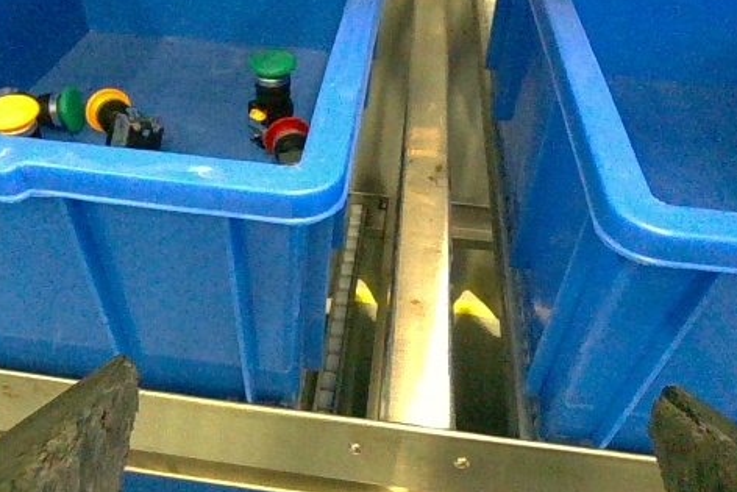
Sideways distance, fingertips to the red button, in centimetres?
5.0 left
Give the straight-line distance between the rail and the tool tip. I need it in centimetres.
28.4
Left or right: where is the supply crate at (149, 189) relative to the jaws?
left
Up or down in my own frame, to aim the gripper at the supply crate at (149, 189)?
down
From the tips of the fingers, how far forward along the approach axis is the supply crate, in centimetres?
12.8
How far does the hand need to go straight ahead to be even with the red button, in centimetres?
42.6
